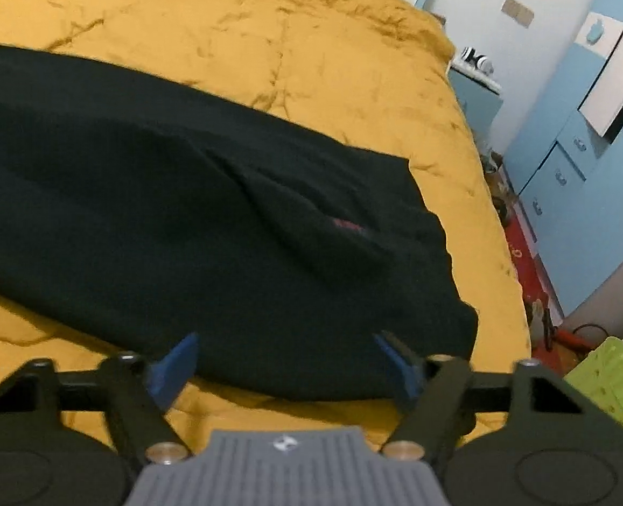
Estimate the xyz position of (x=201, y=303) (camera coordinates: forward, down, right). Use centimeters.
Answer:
(22.4, 2.9, -6.3)

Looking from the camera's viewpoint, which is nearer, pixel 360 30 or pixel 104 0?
pixel 104 0

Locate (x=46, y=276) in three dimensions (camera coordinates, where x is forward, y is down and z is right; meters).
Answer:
(0.187, 0.014, -0.146)

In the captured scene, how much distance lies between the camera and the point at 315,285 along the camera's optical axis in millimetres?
269

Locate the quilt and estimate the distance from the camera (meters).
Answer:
(238, 13), 0.787 meters

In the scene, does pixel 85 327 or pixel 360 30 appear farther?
pixel 360 30

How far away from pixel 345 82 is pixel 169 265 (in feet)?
1.71

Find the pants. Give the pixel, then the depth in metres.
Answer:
(131,202), 0.257 metres

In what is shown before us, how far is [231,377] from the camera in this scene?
19.7 centimetres

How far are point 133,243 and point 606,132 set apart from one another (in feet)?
5.19

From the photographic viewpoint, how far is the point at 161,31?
22.58 inches

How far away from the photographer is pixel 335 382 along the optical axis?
21.6cm

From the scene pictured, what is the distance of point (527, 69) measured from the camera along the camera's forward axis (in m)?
1.74

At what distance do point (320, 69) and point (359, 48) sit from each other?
0.28m

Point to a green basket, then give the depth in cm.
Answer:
(615,385), 87.4 cm

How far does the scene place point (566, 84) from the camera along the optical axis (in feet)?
5.08

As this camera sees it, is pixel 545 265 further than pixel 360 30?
Yes

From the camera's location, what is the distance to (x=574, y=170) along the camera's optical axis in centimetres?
137.8

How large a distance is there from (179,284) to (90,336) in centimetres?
6.2

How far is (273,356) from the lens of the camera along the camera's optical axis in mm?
217
